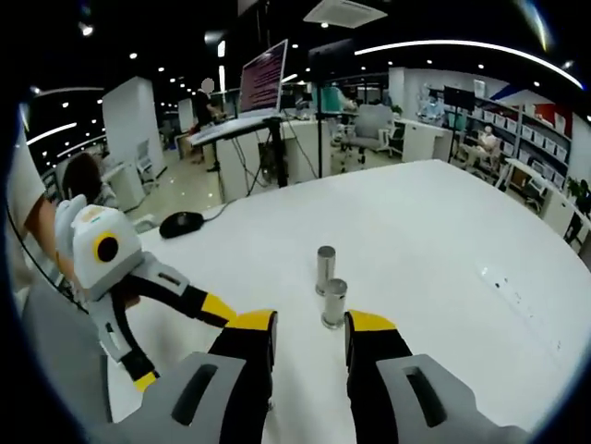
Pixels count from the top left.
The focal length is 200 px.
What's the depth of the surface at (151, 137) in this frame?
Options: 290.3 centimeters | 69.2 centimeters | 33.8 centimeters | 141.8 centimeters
290.3 centimeters
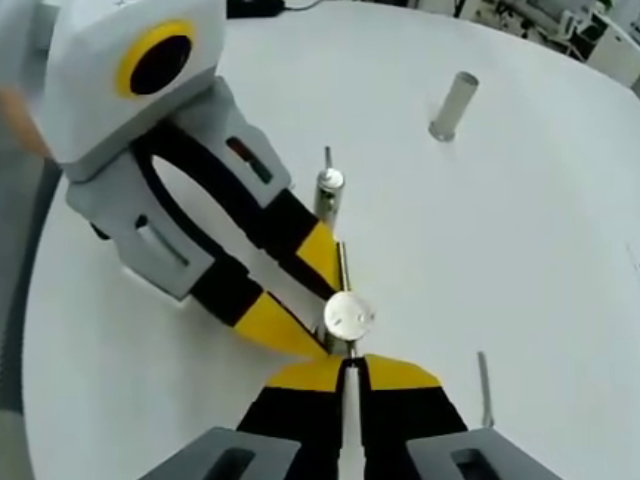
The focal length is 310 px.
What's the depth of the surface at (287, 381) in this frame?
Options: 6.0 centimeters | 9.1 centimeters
9.1 centimeters
